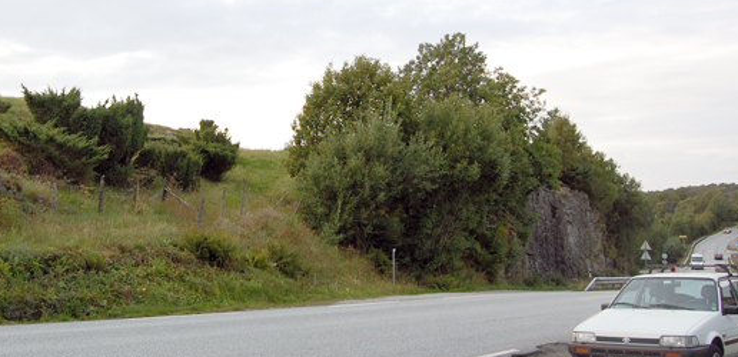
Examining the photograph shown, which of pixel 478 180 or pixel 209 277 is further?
pixel 478 180

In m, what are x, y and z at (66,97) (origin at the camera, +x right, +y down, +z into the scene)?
(-12.74, -3.43, 29.73)

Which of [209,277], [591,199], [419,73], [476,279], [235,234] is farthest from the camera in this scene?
[591,199]

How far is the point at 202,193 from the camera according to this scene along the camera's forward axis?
106 feet

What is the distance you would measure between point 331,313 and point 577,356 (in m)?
7.18

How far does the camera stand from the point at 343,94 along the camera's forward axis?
122ft

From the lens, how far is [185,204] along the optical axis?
91.5 feet

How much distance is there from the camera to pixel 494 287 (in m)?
37.9

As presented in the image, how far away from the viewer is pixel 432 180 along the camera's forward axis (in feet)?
105

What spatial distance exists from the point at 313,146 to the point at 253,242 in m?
14.3

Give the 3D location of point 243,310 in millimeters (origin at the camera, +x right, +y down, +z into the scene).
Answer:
(-2863, 3032, 16479)

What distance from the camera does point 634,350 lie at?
873 cm

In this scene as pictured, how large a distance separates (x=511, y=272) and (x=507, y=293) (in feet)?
66.1

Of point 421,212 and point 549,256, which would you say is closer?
point 421,212

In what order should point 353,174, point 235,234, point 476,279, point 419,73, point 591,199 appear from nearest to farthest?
point 235,234, point 353,174, point 476,279, point 419,73, point 591,199

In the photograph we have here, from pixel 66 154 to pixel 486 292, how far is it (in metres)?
17.2

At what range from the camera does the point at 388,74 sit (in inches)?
1485

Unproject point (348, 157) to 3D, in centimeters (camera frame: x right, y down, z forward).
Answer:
(-85, -83, 2931)

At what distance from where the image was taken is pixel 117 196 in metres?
26.5

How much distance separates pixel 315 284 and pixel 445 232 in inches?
448

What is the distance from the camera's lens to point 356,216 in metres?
28.9

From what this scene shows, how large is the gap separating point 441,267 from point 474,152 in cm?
541

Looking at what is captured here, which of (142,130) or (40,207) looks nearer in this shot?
(40,207)
